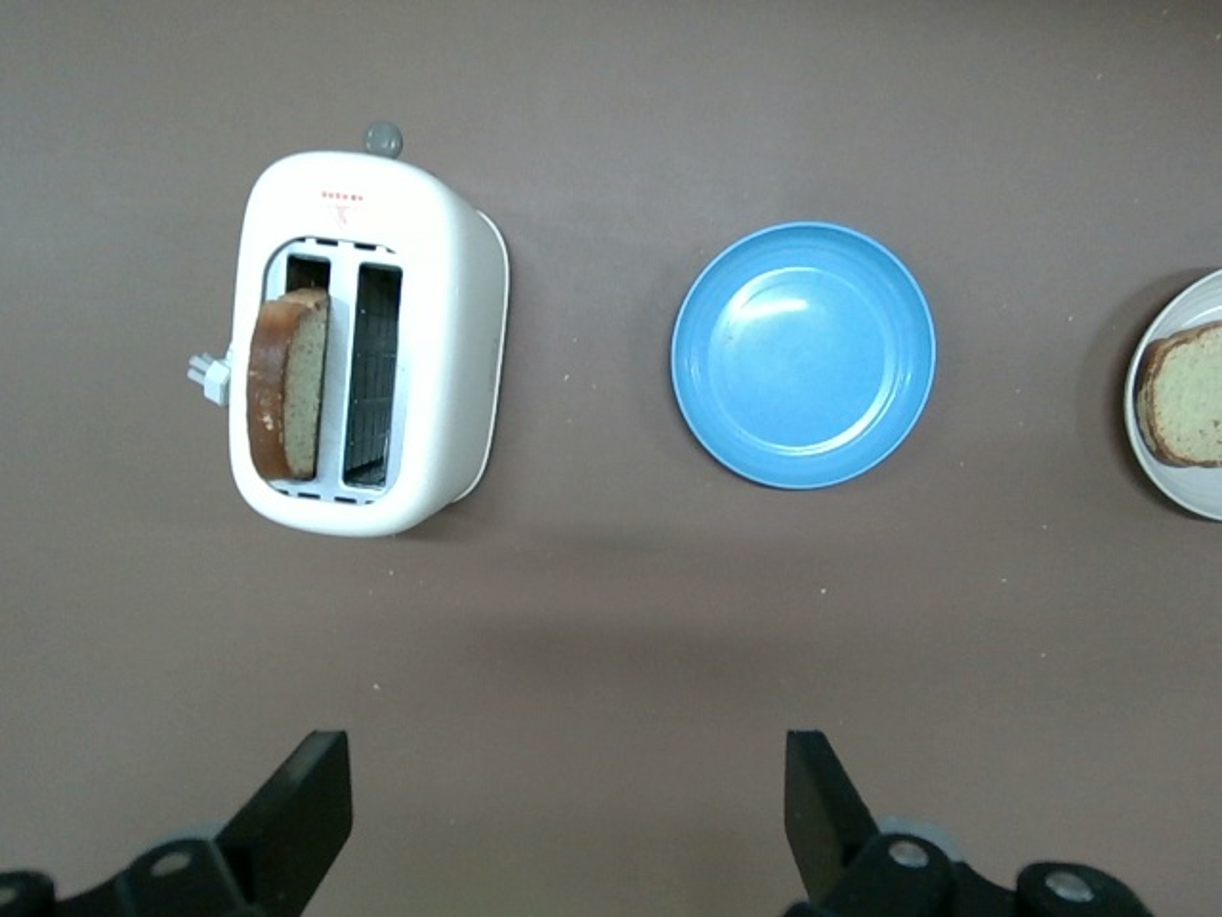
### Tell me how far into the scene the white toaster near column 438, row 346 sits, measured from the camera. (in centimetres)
42.3 centimetres

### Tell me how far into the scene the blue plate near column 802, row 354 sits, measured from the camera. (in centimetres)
56.6 centimetres

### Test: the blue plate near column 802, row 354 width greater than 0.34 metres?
no

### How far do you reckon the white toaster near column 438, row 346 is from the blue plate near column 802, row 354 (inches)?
11.2 inches

